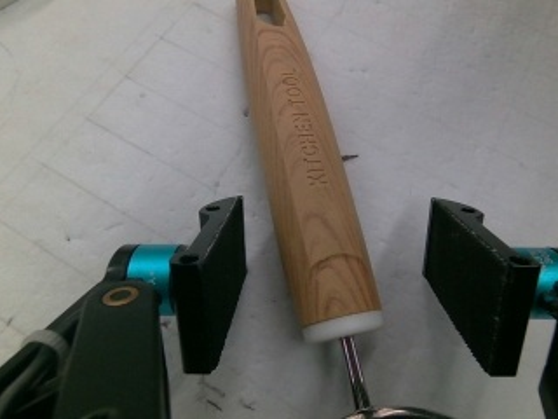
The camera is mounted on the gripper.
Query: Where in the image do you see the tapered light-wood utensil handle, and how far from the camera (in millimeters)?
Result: (x=309, y=184), 95 mm
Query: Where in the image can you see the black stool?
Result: The camera can't see the black stool from here.
